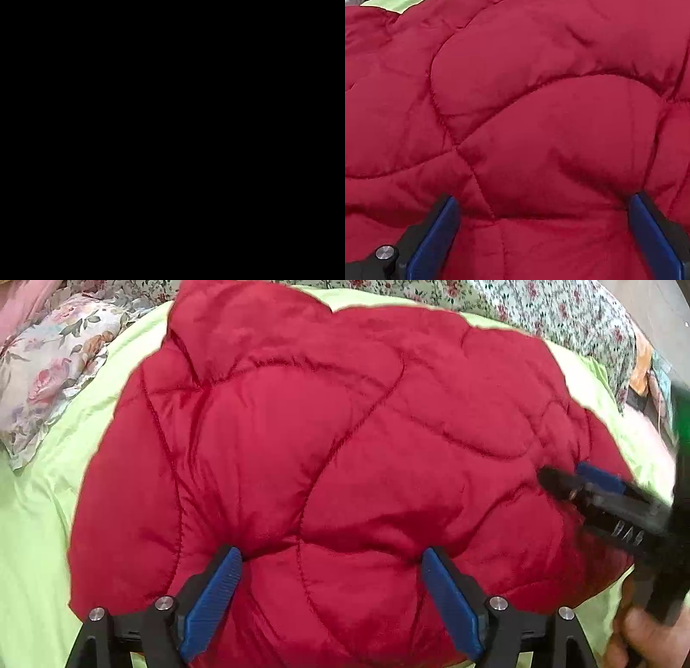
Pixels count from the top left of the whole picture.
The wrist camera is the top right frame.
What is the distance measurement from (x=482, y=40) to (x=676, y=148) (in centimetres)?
11.9

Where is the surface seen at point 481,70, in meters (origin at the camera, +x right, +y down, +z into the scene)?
(-0.019, -0.035, 0.130)

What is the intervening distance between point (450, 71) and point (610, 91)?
84 millimetres

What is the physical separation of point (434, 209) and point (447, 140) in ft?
0.106

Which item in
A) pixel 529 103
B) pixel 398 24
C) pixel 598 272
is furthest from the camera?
pixel 398 24

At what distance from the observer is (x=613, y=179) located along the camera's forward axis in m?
0.100

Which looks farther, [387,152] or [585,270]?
[387,152]

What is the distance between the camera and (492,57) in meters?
0.133

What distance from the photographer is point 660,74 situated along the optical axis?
0.389 ft

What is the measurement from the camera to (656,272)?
7.4 cm

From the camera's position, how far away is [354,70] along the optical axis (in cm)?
18.2

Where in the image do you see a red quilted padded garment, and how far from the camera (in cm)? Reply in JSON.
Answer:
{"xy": [516, 111], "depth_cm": 11.2}

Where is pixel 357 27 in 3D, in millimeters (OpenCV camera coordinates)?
(-168, -112, 218)

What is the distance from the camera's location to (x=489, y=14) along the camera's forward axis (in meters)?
0.176

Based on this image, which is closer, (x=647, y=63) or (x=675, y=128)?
(x=675, y=128)

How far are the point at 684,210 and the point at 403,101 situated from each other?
145mm

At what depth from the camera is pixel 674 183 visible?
0.094m

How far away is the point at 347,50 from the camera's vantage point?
0.200 m
